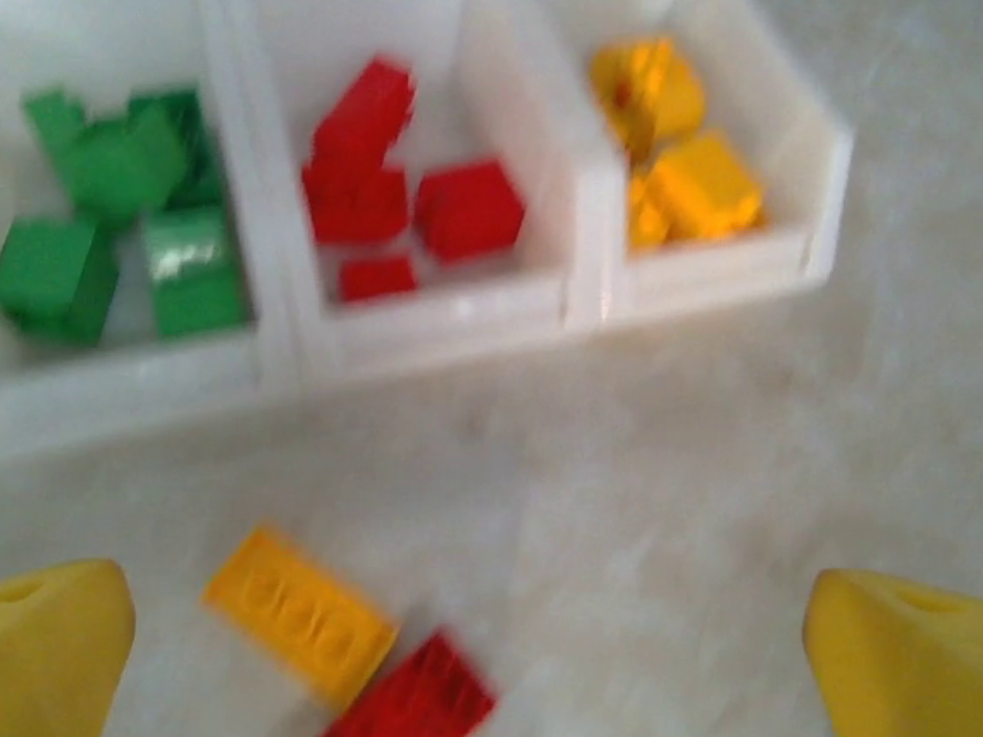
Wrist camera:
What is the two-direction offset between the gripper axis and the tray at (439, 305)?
left 1.1 cm and down 2.5 cm

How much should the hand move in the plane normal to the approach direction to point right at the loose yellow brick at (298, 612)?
left 5.8 cm and down 11.1 cm

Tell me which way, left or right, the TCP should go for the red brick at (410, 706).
left

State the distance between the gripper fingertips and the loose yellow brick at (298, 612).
16.1 cm

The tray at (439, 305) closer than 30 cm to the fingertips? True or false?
true

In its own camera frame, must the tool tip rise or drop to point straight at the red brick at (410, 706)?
down

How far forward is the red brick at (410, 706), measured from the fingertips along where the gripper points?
7.5 cm

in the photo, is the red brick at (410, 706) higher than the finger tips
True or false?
false

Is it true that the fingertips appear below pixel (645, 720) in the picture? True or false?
false

